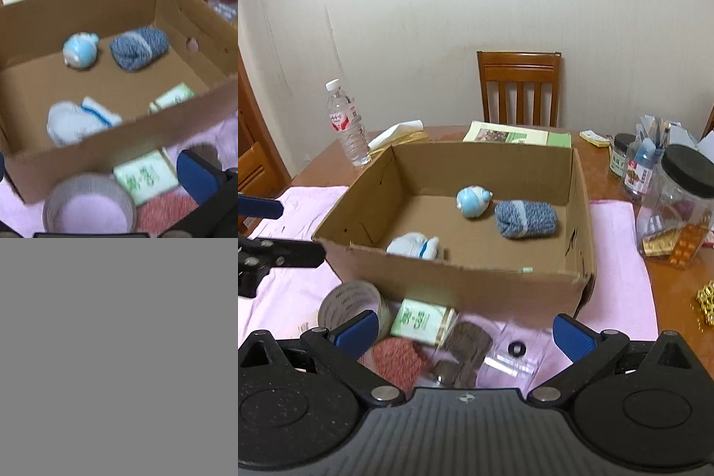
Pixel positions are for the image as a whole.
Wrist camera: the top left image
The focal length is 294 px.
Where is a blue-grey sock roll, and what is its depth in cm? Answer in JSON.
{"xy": [139, 48], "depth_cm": 38.4}
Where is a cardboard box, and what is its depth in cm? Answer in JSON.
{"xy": [129, 146], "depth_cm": 26.0}
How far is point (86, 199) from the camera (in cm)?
28.8
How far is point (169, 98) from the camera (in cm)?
35.1
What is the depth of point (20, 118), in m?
0.36
